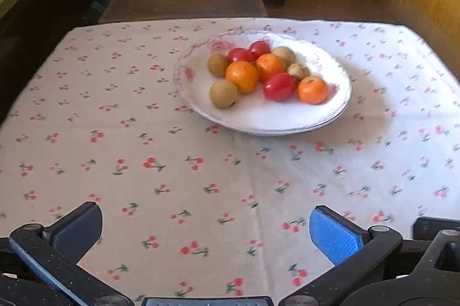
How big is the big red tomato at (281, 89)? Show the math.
Actual size ≈ 2.9 cm
Opposite edges: (269, 77), (289, 97)
Apparent size = √((289 - 269)² + (97 - 77)²) = 28 px
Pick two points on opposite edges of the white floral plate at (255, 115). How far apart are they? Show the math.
Actual size ≈ 18.4 cm
Opposite edges: (174, 67), (349, 99)
Apparent size = √((349 - 174)² + (99 - 67)²) = 178 px
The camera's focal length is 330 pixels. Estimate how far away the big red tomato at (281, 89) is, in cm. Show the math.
Distance from the camera = focal length · actual size / apparent size = 330 · 2.9 / 28 = 34.2 cm
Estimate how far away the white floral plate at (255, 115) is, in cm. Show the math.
Distance from the camera = focal length · actual size / apparent size = 330 · 18.4 / 178 = 34.1 cm
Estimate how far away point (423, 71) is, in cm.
38.9
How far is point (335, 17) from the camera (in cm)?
104.5
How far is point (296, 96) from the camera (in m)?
0.345
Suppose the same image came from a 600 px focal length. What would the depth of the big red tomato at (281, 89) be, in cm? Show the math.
Distance from the camera = focal length · actual size / apparent size = 600 · 2.9 / 28 = 62.1 cm
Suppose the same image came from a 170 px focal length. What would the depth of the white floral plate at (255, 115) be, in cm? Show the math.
Distance from the camera = focal length · actual size / apparent size = 170 · 18.4 / 178 = 17.6 cm
